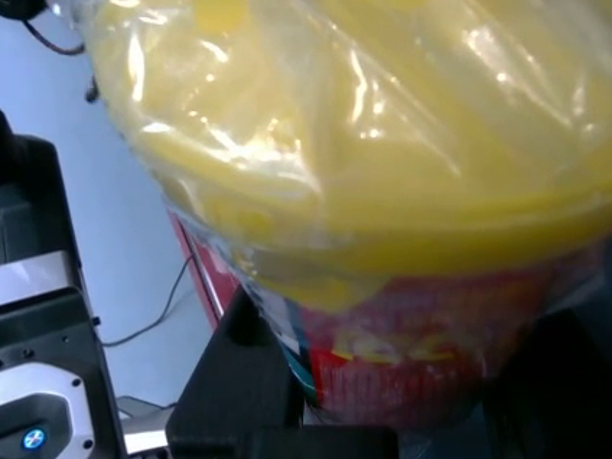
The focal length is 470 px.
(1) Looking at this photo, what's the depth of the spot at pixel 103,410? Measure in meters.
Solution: 0.379
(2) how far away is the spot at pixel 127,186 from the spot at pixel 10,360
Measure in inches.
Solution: 44.5
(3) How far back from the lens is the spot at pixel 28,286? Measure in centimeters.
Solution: 42.9
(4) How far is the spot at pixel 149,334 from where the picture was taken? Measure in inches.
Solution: 47.1
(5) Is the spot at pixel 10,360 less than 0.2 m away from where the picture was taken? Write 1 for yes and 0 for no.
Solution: 0
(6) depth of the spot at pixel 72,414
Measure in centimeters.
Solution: 37.2
